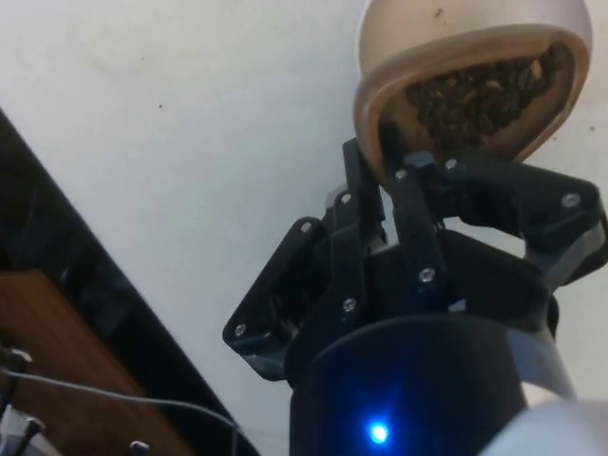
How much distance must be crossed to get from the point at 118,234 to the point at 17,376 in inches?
19.51

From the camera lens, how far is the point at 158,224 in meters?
0.558

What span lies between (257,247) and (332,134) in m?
0.153

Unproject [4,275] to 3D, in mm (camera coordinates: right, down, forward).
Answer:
(-415, 50, 800)

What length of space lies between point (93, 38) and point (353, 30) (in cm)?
20.4

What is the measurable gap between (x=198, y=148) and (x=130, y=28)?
103 mm

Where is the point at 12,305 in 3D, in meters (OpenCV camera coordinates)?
(-0.424, 0.097, 0.840)

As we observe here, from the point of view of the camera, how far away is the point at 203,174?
0.493m

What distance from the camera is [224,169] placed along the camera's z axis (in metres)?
0.481

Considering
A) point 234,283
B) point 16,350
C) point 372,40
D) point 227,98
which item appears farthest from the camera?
point 16,350

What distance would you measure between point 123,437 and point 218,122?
778 millimetres

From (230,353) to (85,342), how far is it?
0.291m

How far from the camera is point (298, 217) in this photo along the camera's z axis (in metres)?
0.489

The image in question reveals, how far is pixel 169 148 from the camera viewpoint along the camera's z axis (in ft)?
1.597

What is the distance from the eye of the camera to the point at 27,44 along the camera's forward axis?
0.463 m

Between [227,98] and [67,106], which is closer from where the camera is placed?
[227,98]

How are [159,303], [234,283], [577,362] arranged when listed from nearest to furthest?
[577,362] < [234,283] < [159,303]

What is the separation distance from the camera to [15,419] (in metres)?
1.168

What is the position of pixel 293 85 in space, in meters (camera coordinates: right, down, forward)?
(-0.010, -0.107, 0.407)

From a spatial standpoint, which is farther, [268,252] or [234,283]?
[234,283]

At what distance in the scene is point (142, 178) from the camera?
522 millimetres

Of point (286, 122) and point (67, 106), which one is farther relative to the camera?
point (67, 106)

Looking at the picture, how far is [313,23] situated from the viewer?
1.219 feet
